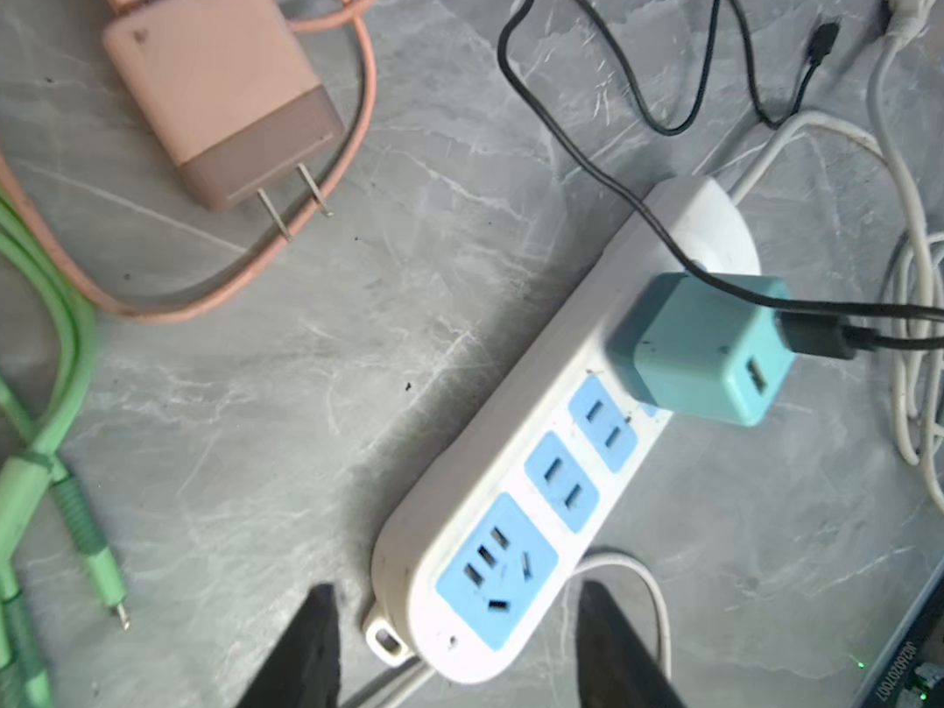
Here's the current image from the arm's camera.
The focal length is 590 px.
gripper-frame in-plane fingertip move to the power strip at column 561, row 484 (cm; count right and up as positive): (+3.2, -5.5)
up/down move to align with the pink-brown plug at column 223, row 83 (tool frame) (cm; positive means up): +6.4
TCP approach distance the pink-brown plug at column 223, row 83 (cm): 8.3
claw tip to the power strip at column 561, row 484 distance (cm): 10.4
